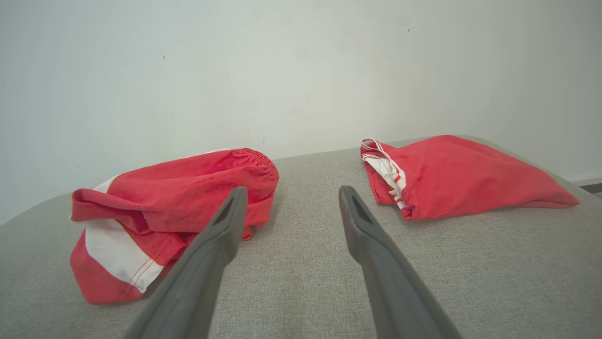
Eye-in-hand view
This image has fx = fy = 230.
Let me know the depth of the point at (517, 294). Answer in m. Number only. 0.173
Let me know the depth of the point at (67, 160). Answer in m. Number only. 0.671
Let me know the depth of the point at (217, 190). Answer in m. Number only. 0.219
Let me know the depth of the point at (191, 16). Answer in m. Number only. 0.499
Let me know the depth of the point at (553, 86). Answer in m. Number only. 0.537
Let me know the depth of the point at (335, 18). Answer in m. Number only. 0.494
